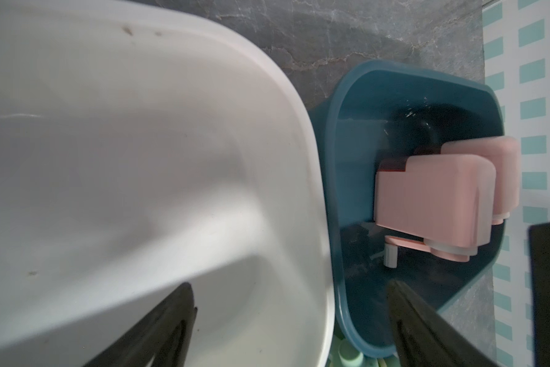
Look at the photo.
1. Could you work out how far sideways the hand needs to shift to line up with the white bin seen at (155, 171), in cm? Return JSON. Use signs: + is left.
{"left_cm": 7.6}
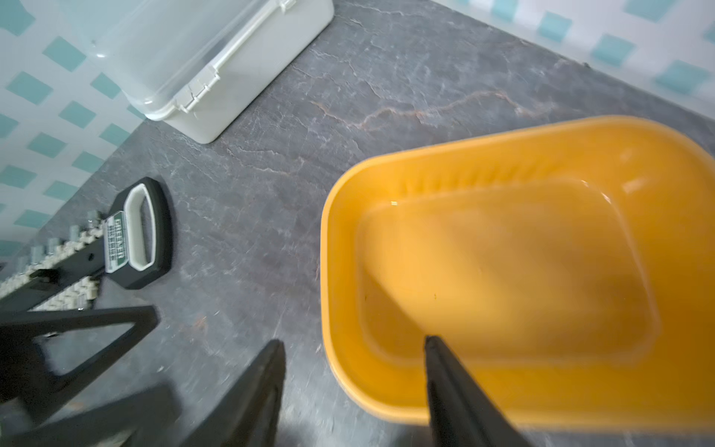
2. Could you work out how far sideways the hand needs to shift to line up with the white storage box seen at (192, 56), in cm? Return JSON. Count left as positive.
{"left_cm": 17.3}
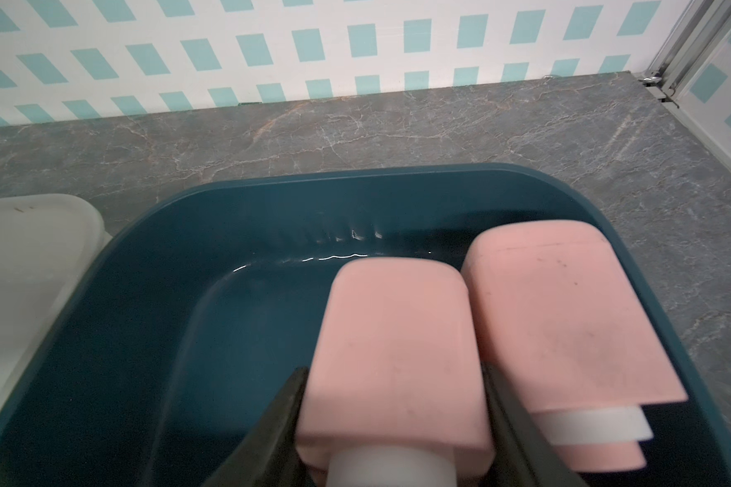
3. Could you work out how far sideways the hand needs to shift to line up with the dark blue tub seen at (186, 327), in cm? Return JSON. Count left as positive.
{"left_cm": 12.6}
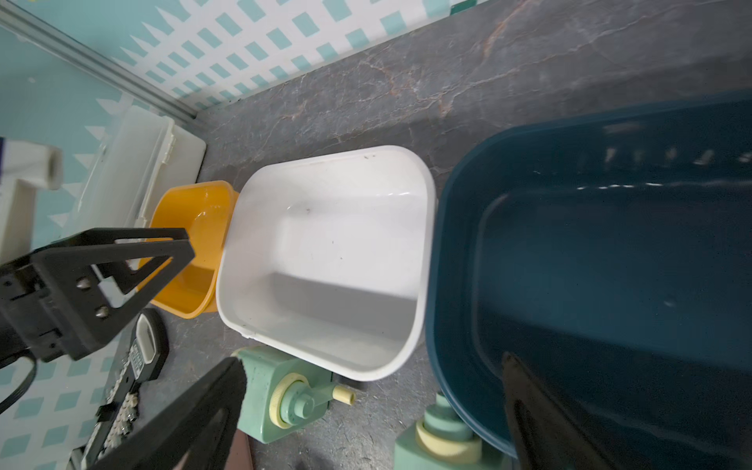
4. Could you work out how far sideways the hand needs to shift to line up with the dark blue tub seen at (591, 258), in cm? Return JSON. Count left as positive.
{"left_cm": -14.8}
